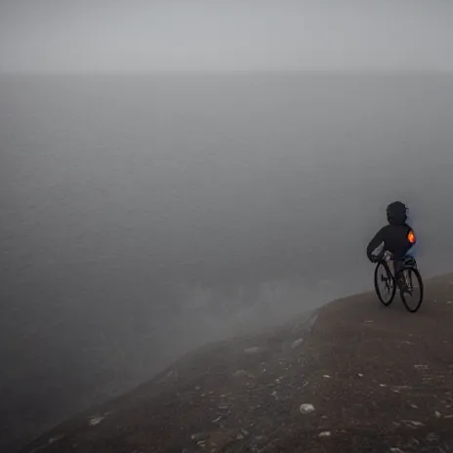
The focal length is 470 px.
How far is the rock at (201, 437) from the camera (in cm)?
883.6
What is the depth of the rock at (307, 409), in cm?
867.6
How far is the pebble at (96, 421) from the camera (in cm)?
1169.5
